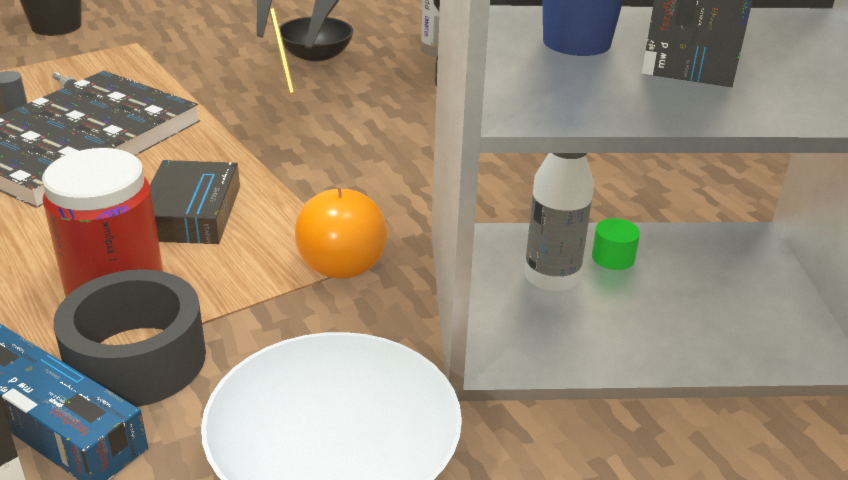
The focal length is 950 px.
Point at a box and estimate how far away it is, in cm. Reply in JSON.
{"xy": [193, 200], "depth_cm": 86.2}
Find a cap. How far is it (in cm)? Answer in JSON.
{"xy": [615, 243], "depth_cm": 80.8}
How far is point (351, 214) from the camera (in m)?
0.78
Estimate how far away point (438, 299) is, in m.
0.79
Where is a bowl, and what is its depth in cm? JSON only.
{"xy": [325, 36], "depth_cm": 123.5}
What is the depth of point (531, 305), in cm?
77.9
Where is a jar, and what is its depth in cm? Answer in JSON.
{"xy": [99, 216], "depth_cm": 71.4}
